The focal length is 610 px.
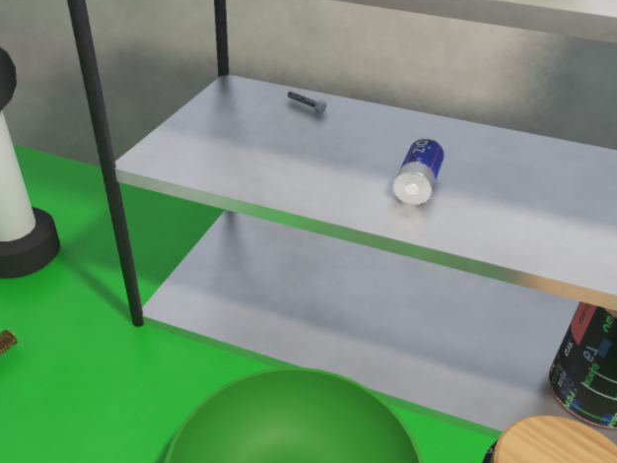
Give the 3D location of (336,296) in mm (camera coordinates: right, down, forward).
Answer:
(26, 60, 562)

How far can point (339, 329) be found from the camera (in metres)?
0.53

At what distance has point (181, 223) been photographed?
2.164 ft

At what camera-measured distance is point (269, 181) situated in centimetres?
43.4

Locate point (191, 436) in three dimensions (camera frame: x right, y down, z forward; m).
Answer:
(-0.080, 0.141, 0.411)

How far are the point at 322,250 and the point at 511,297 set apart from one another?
7.33 inches

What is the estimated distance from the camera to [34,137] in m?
1.14

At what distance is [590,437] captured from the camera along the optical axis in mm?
346

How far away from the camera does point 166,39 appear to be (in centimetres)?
91.0

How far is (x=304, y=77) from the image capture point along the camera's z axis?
85.9 cm

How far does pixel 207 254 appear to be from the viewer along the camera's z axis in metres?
0.60

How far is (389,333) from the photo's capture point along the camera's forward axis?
20.74 inches

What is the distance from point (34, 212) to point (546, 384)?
503mm

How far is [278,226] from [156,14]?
1.445 feet

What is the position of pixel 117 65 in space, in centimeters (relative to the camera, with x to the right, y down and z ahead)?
(-30.4, -26.4, 97.1)

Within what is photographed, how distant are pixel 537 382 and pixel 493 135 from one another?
205 millimetres
